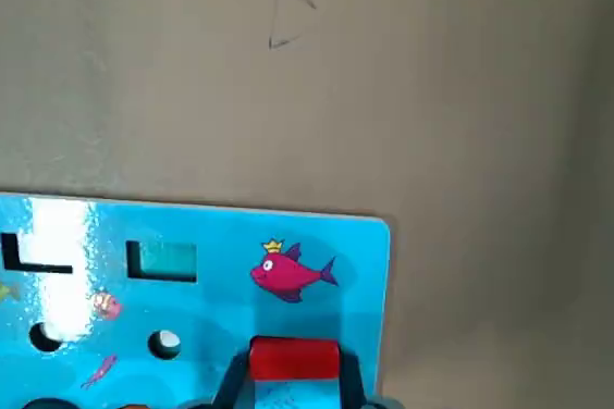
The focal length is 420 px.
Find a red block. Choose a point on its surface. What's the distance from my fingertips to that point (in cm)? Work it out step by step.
Where the fingertips would meet: pixel (298, 374), depth ≈ 15.6 cm
Red block: pixel (278, 358), depth ≈ 14.8 cm
Ahead = object depth - fingertip depth = 14.8 - 15.6 = -0.8 cm
Right of the fingertips ≈ -0.7 cm
Down from the fingertips ≈ -0.8 cm
Total distance = sqrt(ahead^2 + right^2 + down^2) = sqrt((-0.8)^2 + (-0.7)^2 + (-0.8)^2) = 1.3 cm
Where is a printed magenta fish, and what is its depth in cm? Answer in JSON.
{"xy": [280, 274], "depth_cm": 15.1}
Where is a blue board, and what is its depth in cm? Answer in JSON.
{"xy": [100, 309], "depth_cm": 15.5}
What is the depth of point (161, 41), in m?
0.137
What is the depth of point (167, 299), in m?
0.154
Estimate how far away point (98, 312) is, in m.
0.155
